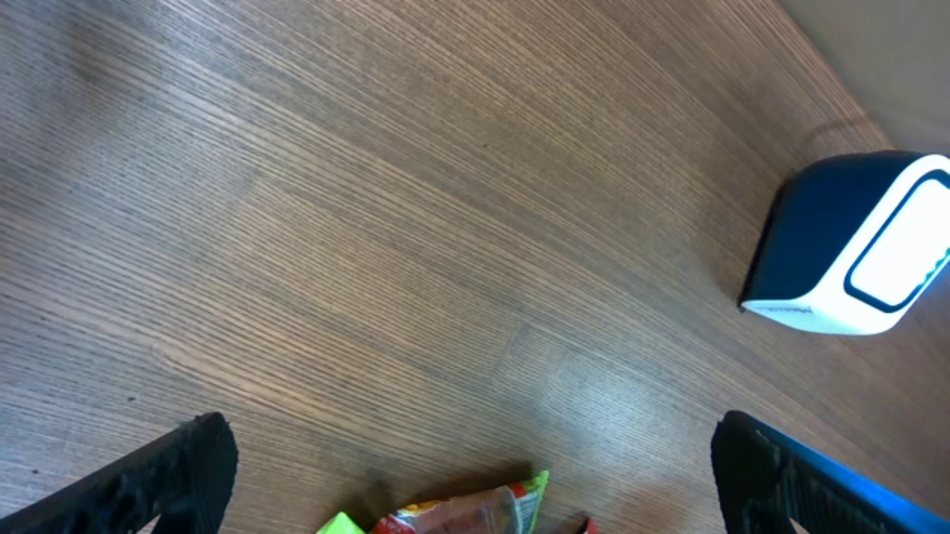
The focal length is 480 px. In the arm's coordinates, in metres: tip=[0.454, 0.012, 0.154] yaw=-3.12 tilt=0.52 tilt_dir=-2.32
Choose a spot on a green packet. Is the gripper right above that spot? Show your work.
Green packet: at (496, 511)
Spot straight below the gripper: (355, 305)
Gap right in the picture ~ 0.073 m
Gap up in the picture ~ -0.119 m
Picture right, in the arm's axes = (cos(yaw), sin(yaw)) = (cos(-3.12), sin(-3.12)) = (-1.000, -0.022)
Picture up, in the arm's axes = (-sin(yaw), cos(yaw)) = (0.022, -1.000)
Move = gap right * picture right + gap up * picture up = 0.073 * (-1.000, -0.022) + (-0.119) * (0.022, -1.000) = (-0.076, 0.117) m
New position = tip + move = (0.454, 0.012) + (-0.076, 0.117) = (0.378, 0.129) m
Length of the move = sqrt((-0.076)**2 + 0.117**2) = 0.140 m
Lined up (within 0.02 m)? 0.140 >= 0.02, so no
